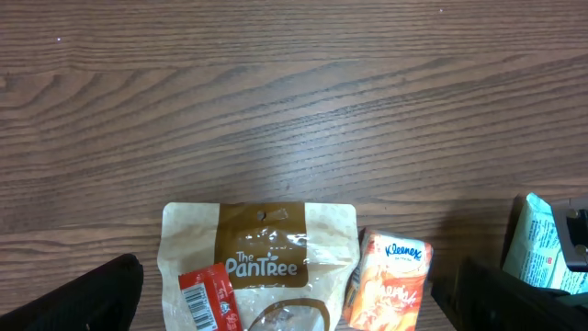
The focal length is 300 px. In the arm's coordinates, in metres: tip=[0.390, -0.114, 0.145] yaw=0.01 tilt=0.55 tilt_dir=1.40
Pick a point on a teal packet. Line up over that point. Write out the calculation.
Teal packet: at (538, 247)
Where the gripper would land: (274, 223)
Gap right in the image ≈ 0.217 m
Gap up in the image ≈ -0.020 m
Image right, in the arm's axes = (cos(yaw), sin(yaw)) = (cos(0.01), sin(0.01)) = (1.000, 0.010)
Image up, in the arm's axes = (-sin(yaw), cos(yaw)) = (-0.010, 1.000)
Move = gap right · image right + gap up · image up = 0.217 · (1.000, 0.010) + (-0.020) · (-0.010, 1.000) = (0.217, -0.018) m
New position = tip + move = (0.390, -0.114) + (0.217, -0.018) = (0.607, -0.132) m
Length of the move = √(0.217² + (-0.018)²) = 0.218 m
Already lined up (within 0.02 m)? 0.218 ≥ 0.02, so no
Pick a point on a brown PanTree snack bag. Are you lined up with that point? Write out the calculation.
Brown PanTree snack bag: at (260, 256)
Where the gripper would land: (274, 223)
Gap right in the image ≈ -0.010 m
Gap up in the image ≈ -0.024 m
Image right, in the arm's axes = (cos(yaw), sin(yaw)) = (cos(0.01), sin(0.01)) = (1.000, 0.010)
Image up, in the arm's axes = (-sin(yaw), cos(yaw)) = (-0.010, 1.000)
Move = gap right · image right + gap up · image up = -0.010 · (1.000, 0.010) + (-0.024) · (-0.010, 1.000) = (-0.010, -0.024) m
New position = tip + move = (0.390, -0.114) + (-0.010, -0.024) = (0.380, -0.138) m
Length of the move = √((-0.010)² + (-0.024)²) = 0.026 m
Lined up (within 0.02 m)? 0.026 ≥ 0.02, so no
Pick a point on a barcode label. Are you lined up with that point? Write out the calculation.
Barcode label: at (198, 307)
Where the gripper would land: (274, 223)
Gap right in the image ≈ -0.052 m
Gap up in the image ≈ -0.054 m
Image right, in the arm's axes = (cos(yaw), sin(yaw)) = (cos(0.01), sin(0.01)) = (1.000, 0.010)
Image up, in the arm's axes = (-sin(yaw), cos(yaw)) = (-0.010, 1.000)
Move = gap right · image right + gap up · image up = -0.052 · (1.000, 0.010) + (-0.054) · (-0.010, 1.000) = (-0.051, -0.055) m
New position = tip + move = (0.390, -0.114) + (-0.051, -0.055) = (0.339, -0.169) m
Length of the move = √((-0.051)² + (-0.055)²) = 0.075 m
Lined up (within 0.02 m)? 0.075 ≥ 0.02, so no
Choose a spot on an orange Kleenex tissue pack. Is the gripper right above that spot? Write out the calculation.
Orange Kleenex tissue pack: at (389, 281)
Where the gripper would land: (274, 223)
Gap right in the image ≈ 0.086 m
Gap up in the image ≈ -0.042 m
Image right, in the arm's axes = (cos(yaw), sin(yaw)) = (cos(0.01), sin(0.01)) = (1.000, 0.010)
Image up, in the arm's axes = (-sin(yaw), cos(yaw)) = (-0.010, 1.000)
Move = gap right · image right + gap up · image up = 0.086 · (1.000, 0.010) + (-0.042) · (-0.010, 1.000) = (0.086, -0.041) m
New position = tip + move = (0.390, -0.114) + (0.086, -0.041) = (0.476, -0.155) m
Length of the move = √(0.086² + (-0.041)²) = 0.095 m
Lined up (within 0.02 m)? 0.095 ≥ 0.02, so no
